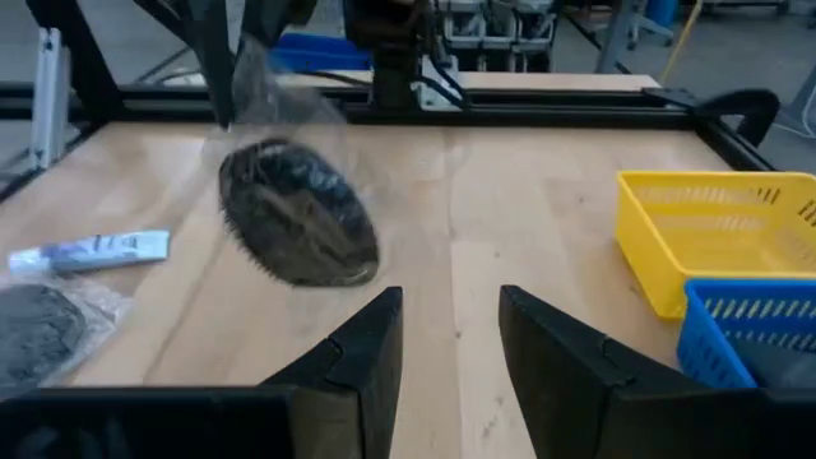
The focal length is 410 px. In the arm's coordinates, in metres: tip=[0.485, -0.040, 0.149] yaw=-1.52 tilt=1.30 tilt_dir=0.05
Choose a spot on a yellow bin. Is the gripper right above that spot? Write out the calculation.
Yellow bin: at (709, 223)
Where the gripper would land: below the picture
Gap right in the picture ~ 0.234 m
Gap up in the picture ~ 0.198 m
Picture right, in the arm's axes = (cos(yaw), sin(yaw)) = (cos(-1.52), sin(-1.52)) = (0.051, -0.999)
Picture up, in the arm's axes = (-sin(yaw), cos(yaw)) = (0.999, 0.051)
Move = gap right * picture right + gap up * picture up = 0.234 * (0.051, -0.999) + 0.198 * (0.999, 0.051) = (0.210, -0.224) m
Goal = tip + move = (0.485, -0.040) + (0.210, -0.224) = (0.695, -0.264) m
Distance to move = sqrt(0.210**2 + (-0.224)**2) = 0.307 m
Lined up (within 0.02 m)? 0.307 >= 0.02, so no
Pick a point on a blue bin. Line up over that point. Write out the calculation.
Blue bin: at (755, 310)
Where the gripper would land: below the picture
Gap right in the picture ~ 0.191 m
Gap up in the picture ~ 0.088 m
Picture right, in the arm's axes = (cos(yaw), sin(yaw)) = (cos(-1.52), sin(-1.52)) = (0.051, -0.999)
Picture up, in the arm's axes = (-sin(yaw), cos(yaw)) = (0.999, 0.051)
Move = gap right * picture right + gap up * picture up = 0.191 * (0.051, -0.999) + 0.088 * (0.999, 0.051) = (0.098, -0.186) m
Goal = tip + move = (0.485, -0.040) + (0.098, -0.186) = (0.583, -0.226) m
Distance to move = sqrt(0.098**2 + (-0.186)**2) = 0.210 m
Lined up already (within 0.02 m)? 0.210 >= 0.02, so no
